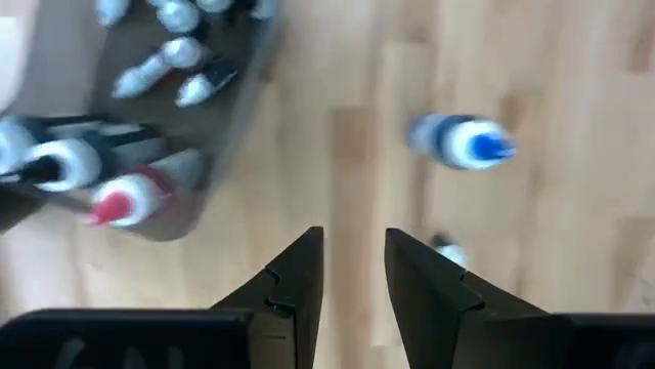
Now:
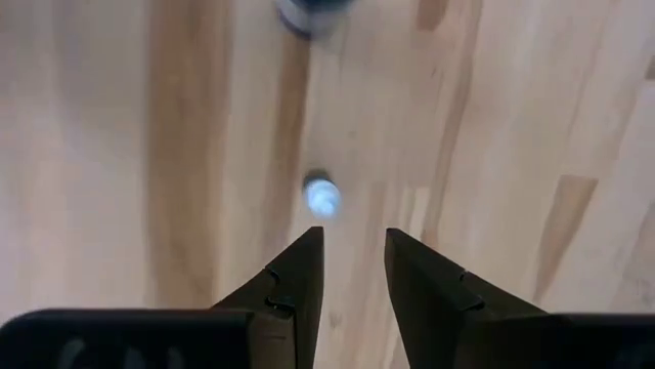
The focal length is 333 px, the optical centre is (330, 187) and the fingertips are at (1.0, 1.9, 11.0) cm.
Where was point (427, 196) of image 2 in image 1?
[519, 245]
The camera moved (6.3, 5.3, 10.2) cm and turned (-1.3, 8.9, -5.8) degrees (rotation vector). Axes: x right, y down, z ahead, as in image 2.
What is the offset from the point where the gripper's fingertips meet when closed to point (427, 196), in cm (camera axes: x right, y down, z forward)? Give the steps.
In image 1: (519, 245)
Lens distortion: small
With the camera's turn undone = (519, 245) rotated by (1.3, -8.9, 5.8) degrees = (449, 248)
Shift in y = 248 − 196 = 52 px
Pixels from centre = 248 − 187 = 61 px
Depth = (focal length × move down − pixels from centre × move ahead) / shift = (333 × 5.3 − 61 × 10.2) / 52 = (1764.9 − 622.2) / 52 = 1142.7 / 52 = 22.0 cm
Right of the camera = (x − centre x) × depth / focal length = (427 − 330) × 22.0 / 333 = 6.4 cm
Down from the camera = (y − centre y) × depth / focal length = (196 − 187) × 22.0 / 333 = 0.6 cm
Offset = (right, down, depth) − fingertips = (6.4, 0.6, 22.0) − (1.0, 1.9, 11.0) = (5.4, -1.3, 11.0) cm
Between the fingers? no
